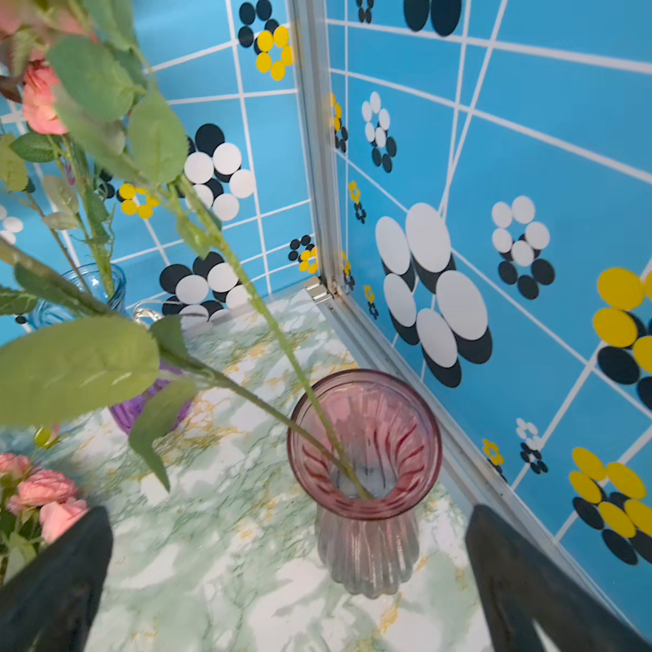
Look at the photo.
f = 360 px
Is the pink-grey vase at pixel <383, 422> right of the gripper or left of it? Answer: right
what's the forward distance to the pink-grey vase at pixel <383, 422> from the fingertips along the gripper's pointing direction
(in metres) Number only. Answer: 0.146
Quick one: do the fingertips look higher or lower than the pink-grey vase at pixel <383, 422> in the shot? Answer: lower
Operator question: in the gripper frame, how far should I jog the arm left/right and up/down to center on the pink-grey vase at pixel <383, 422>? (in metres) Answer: right 0.075; down 0.095
